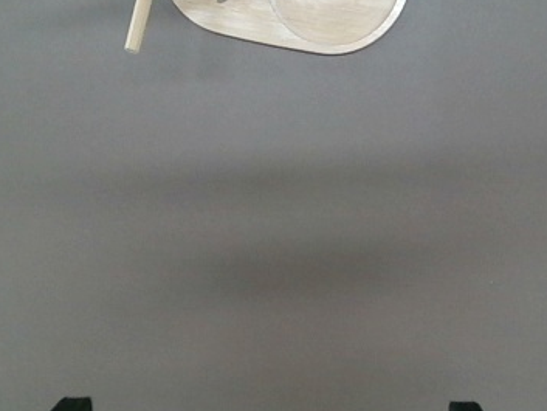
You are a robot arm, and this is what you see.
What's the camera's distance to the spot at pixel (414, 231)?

22.3 inches.

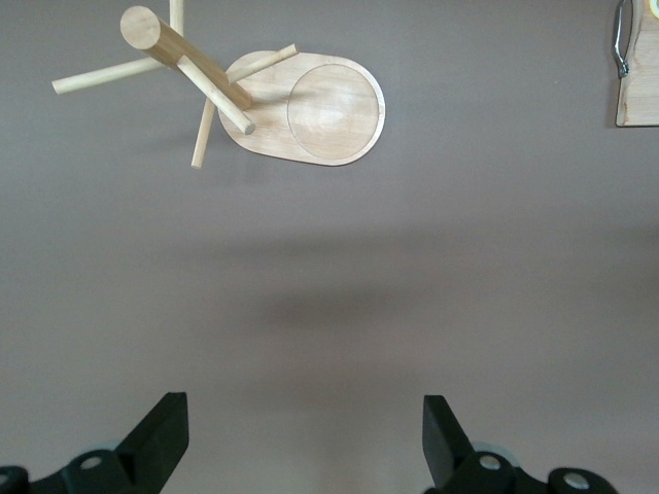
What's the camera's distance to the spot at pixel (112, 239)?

21.8 inches.

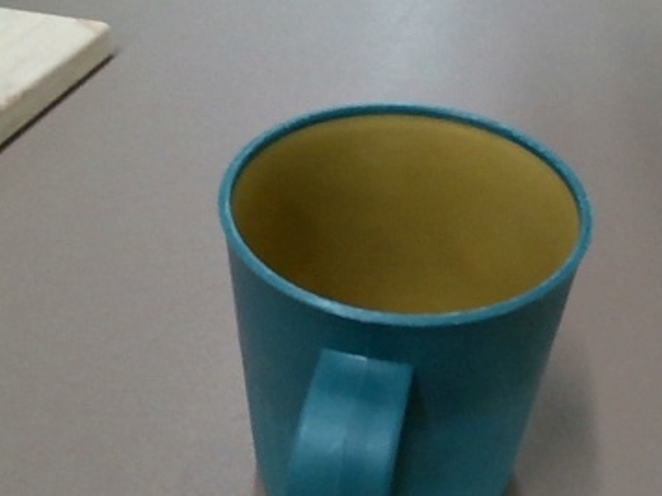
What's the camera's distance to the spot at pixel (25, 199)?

12.1 inches.

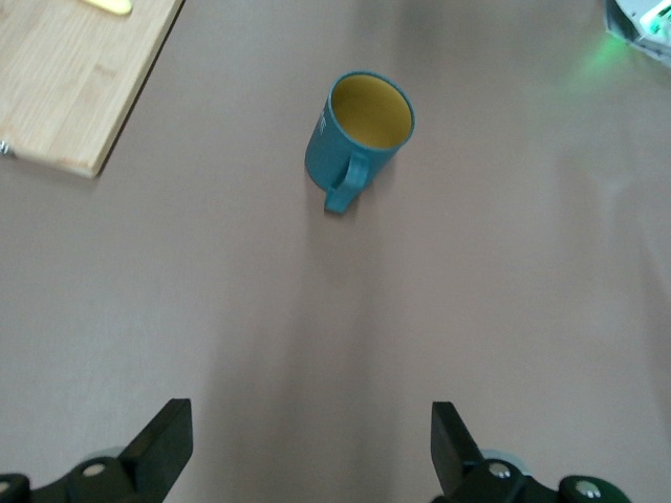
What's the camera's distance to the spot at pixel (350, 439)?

13.5 inches.

